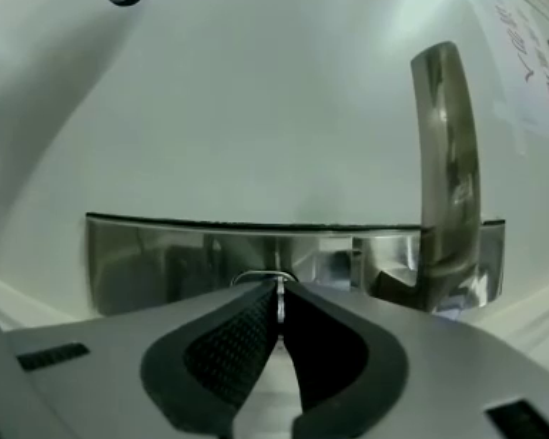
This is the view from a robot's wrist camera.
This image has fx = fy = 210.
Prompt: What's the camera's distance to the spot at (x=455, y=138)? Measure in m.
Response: around 0.065 metres

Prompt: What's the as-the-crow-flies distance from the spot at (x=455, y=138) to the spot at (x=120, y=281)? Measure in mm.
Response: around 194 millimetres

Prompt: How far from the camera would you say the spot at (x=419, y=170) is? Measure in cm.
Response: around 13.4 centimetres

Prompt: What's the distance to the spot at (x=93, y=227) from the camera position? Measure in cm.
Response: around 12.7 centimetres

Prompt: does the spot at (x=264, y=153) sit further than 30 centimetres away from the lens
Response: nope

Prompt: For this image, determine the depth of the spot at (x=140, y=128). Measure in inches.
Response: around 5.0 inches

